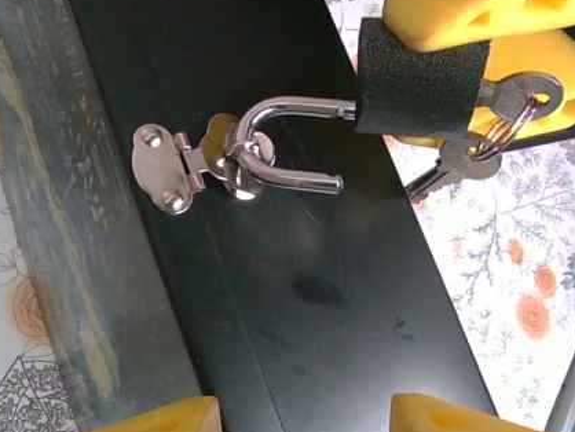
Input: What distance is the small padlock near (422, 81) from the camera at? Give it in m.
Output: From where the picture was taken, the small padlock near (422, 81) is about 0.117 m away.
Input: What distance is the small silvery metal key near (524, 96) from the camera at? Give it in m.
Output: From where the picture was taken, the small silvery metal key near (524, 96) is about 0.128 m away.
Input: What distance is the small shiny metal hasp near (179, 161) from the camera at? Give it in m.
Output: From where the picture was taken, the small shiny metal hasp near (179, 161) is about 0.129 m away.
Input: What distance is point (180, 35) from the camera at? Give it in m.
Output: From where the picture was taken, point (180, 35) is about 0.140 m away.
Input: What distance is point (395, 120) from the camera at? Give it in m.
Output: From where the picture was taken, point (395, 120) is about 0.123 m away.
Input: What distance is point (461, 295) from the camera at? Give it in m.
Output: From where the picture was taken, point (461, 295) is about 0.405 m away.
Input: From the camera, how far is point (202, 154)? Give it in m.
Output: Judging by eye, point (202, 154) is 0.131 m from the camera.
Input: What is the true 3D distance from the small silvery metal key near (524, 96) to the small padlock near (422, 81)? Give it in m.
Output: Straight-line distance, the small silvery metal key near (524, 96) to the small padlock near (422, 81): 0.030 m.
